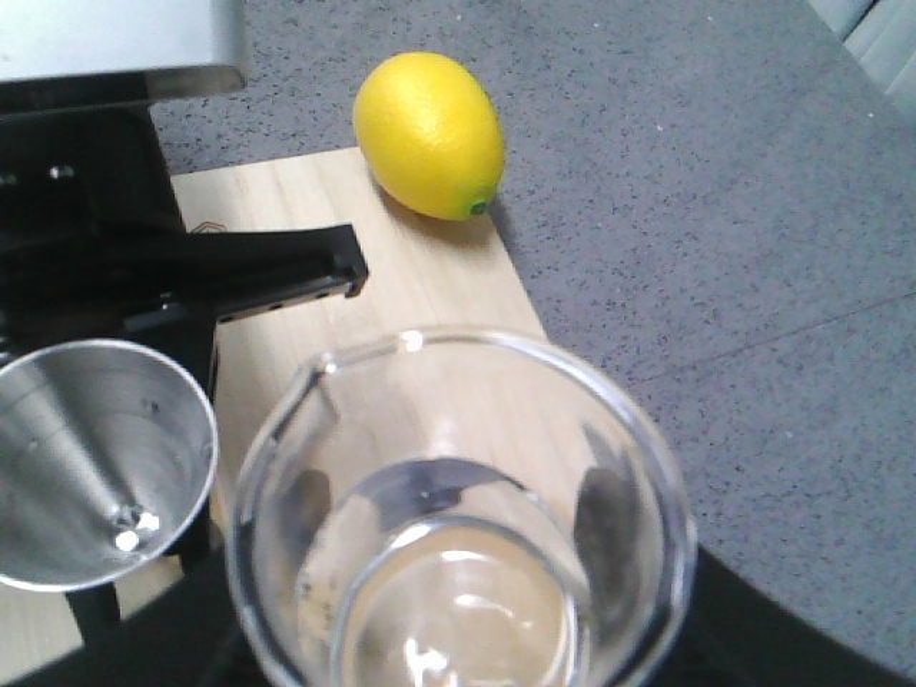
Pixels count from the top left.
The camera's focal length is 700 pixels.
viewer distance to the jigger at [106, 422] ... 15.2 cm
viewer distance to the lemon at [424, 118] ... 30.7 cm
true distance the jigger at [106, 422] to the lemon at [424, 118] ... 20.0 cm
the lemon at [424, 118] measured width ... 6.2 cm
